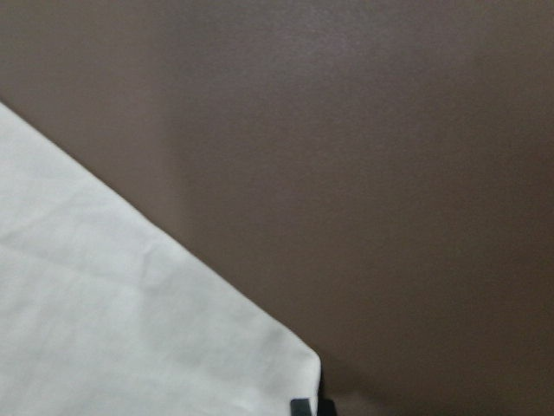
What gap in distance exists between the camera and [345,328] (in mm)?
158

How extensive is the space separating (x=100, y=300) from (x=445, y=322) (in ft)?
0.465

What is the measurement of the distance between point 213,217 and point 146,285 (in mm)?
41

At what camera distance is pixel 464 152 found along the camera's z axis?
0.151 m

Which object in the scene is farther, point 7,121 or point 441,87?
point 7,121

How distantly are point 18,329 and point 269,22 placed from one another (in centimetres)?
17.3

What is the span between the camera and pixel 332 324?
15.9cm

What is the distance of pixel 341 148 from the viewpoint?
158mm

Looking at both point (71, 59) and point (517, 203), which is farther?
point (71, 59)

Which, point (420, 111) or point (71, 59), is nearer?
point (420, 111)

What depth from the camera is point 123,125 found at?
0.561 ft

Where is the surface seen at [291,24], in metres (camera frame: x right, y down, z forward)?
(0.005, -0.072, 0.160)

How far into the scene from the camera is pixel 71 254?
0.175 metres

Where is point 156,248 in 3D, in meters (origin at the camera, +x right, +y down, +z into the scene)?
(-0.051, 0.018, 0.169)

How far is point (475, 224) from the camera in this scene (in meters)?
0.151

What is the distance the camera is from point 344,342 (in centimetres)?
15.8

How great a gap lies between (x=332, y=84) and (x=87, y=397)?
16.8cm

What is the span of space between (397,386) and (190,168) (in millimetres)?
120

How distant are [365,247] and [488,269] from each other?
46mm

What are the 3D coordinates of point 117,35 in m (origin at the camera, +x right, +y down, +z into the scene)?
(-0.069, -0.073, 0.171)

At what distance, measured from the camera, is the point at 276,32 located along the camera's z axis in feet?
0.526
